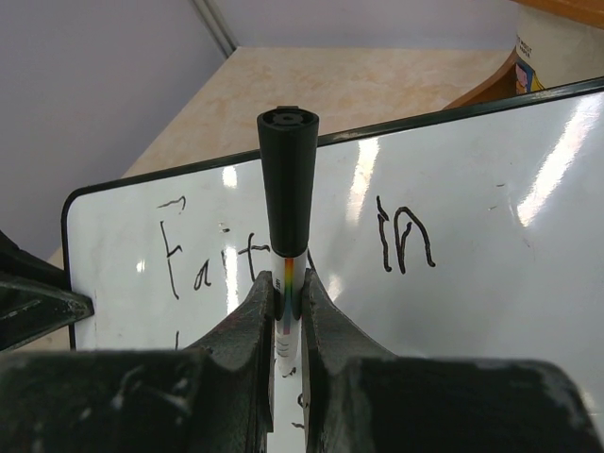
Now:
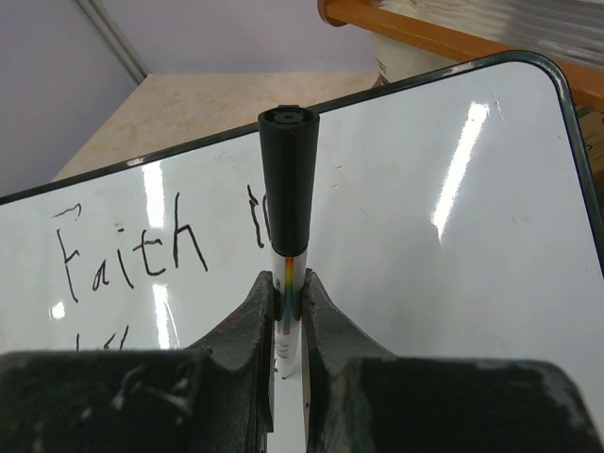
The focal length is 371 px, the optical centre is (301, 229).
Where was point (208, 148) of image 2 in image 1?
[331, 148]
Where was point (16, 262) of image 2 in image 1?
[120, 250]
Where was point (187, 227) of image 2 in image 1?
hidden
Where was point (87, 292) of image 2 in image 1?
[188, 290]
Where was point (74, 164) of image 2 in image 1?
[164, 138]
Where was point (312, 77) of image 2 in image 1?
[418, 55]
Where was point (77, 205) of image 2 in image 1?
[182, 197]
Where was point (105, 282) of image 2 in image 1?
[207, 283]
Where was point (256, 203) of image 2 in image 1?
[384, 218]
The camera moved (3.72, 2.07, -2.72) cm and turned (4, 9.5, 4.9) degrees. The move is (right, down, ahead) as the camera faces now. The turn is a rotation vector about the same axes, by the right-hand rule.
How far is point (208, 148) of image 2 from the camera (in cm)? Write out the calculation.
Match in image 1: (331, 148)
Lens distortion: small
Corrected for the turn = (331, 148) rotated by (-4, -9.5, -4.9) degrees = (264, 175)
Shift in x = 264 − 208 = 56 px
Pixels from centre = 264 − 301 = -37 px
Depth = (focal length × move right − pixels from centre × move ahead) / shift = (371 × 3.72 − (-37) × (-2.72)) / 56 = (1380.12 − 100.64) / 56 = 1279.48 / 56 = 22.8 cm
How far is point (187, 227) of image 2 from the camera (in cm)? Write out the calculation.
Match in image 1: hidden, so can't triangulate
Estimated depth ≈ 22.9 cm
